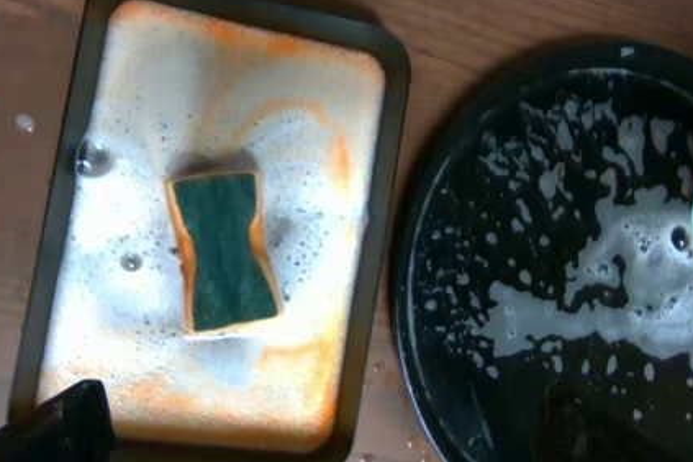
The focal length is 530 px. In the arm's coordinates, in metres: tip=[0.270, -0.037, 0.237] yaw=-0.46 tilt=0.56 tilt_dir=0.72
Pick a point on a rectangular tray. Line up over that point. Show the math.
Rectangular tray: at (390, 172)
Going straight down, the gripper lands at: (232, 299)
Offset right in the image ~ 0.102 m
Offset up in the image ~ 0.081 m
Image right, in the arm's axes = (cos(yaw), sin(yaw)) = (cos(-0.46), sin(-0.46)) = (0.896, -0.444)
Image up, in the arm's axes = (-sin(yaw), cos(yaw)) = (0.444, 0.896)
Move = offset right * image right + offset up * image up = 0.102 * (0.896, -0.444) + 0.081 * (0.444, 0.896) = (0.127, 0.027) m
New position = tip + move = (0.270, -0.037) + (0.127, 0.027) = (0.397, -0.010) m
Length of the move = sqrt(0.127**2 + 0.027**2) = 0.130 m
Already lined up (within 0.02 m)? 0.130 >= 0.02, so no
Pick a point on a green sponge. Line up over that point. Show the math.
Green sponge: at (225, 249)
Going straight down, the gripper lands at: (232, 299)
Offset right in the image ~ -0.004 m
Offset up in the image ~ 0.029 m
Image right, in the arm's axes = (cos(yaw), sin(yaw)) = (cos(-0.46), sin(-0.46)) = (0.896, -0.444)
Image up, in the arm's axes = (-sin(yaw), cos(yaw)) = (0.444, 0.896)
Move = offset right * image right + offset up * image up = -0.004 * (0.896, -0.444) + 0.029 * (0.444, 0.896) = (0.009, 0.028) m
New position = tip + move = (0.270, -0.037) + (0.009, 0.028) = (0.279, -0.009) m
Length of the move = sqrt(0.009**2 + 0.028**2) = 0.029 m
Already lined up (within 0.02 m)? 0.029 >= 0.02, so no
